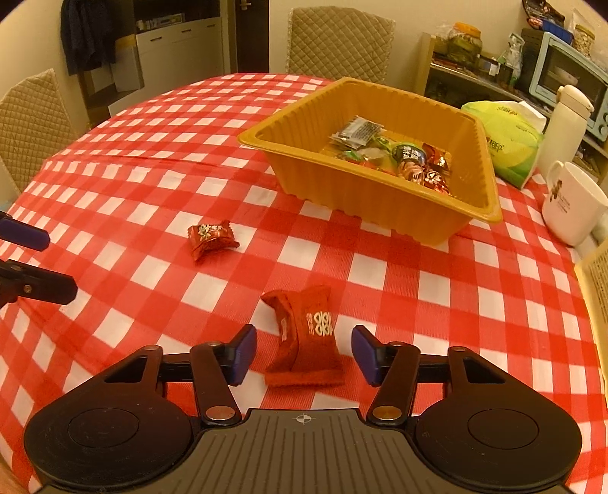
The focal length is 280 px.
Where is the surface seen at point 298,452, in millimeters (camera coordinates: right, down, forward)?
(-1, 36, 46)

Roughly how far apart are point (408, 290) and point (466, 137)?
261mm

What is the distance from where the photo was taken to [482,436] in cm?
4.3

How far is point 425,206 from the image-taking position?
0.194 m

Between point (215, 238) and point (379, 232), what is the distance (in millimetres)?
137

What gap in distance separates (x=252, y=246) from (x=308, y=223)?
53mm

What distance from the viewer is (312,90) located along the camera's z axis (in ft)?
1.626

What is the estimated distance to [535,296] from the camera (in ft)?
0.659

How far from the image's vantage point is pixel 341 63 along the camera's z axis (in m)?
0.951

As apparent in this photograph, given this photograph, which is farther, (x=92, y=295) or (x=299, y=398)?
(x=92, y=295)

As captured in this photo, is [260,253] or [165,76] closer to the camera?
[260,253]

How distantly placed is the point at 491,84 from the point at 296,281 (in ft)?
3.364

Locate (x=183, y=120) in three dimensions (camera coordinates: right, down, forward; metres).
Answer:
(-0.200, -0.236, 0.397)

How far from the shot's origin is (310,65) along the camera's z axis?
982 millimetres

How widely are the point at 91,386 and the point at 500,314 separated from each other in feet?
0.843

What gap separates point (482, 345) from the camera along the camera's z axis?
17.5 centimetres

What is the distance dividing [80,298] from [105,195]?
14.9cm

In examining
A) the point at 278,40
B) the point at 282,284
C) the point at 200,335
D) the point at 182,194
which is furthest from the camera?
the point at 278,40

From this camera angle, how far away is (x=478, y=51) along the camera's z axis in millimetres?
733

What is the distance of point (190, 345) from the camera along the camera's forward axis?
0.172 meters

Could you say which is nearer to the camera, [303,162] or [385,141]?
[303,162]

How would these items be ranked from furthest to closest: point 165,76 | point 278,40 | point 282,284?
point 165,76, point 278,40, point 282,284

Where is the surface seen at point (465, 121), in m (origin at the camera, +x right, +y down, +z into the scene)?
(0.228, -0.201, 0.317)
